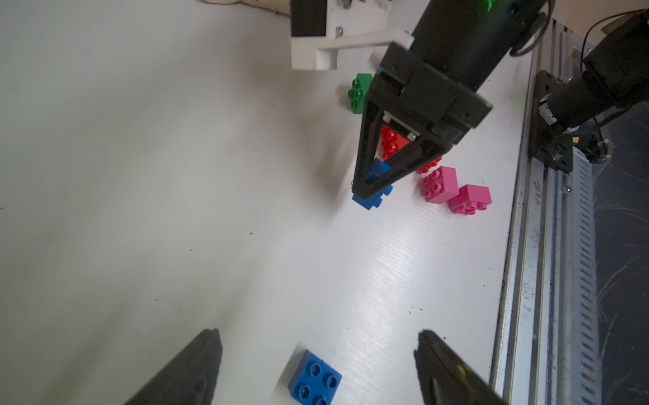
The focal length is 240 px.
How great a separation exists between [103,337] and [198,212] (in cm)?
11.3

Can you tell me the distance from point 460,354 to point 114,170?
0.38 meters

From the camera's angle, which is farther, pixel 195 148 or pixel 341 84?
pixel 341 84

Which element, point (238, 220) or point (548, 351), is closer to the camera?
point (238, 220)

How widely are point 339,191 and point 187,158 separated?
162 mm

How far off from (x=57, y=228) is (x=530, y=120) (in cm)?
62.5

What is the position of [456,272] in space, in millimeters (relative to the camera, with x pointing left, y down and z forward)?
(-151, 75, 279)

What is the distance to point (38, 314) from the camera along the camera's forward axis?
17.3cm

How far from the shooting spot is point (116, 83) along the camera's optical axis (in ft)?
0.81

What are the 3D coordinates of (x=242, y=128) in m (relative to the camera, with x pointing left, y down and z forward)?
(0.092, -0.078, 0.269)

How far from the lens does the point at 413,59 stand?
0.14 m

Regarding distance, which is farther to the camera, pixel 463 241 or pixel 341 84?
pixel 341 84

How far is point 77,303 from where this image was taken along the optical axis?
181 mm

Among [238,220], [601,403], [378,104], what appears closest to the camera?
[378,104]

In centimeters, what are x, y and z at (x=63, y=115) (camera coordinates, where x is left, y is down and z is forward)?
(25.1, -7.9, 22.4)

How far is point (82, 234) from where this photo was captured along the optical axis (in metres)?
0.20

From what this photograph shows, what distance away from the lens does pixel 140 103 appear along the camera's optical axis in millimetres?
248

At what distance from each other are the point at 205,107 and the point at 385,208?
0.755 feet

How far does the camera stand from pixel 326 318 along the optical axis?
22.5 centimetres

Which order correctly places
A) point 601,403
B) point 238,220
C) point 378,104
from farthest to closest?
point 601,403
point 238,220
point 378,104

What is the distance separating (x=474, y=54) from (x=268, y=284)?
22.2cm

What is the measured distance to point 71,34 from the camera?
25.3 cm

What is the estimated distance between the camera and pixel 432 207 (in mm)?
300
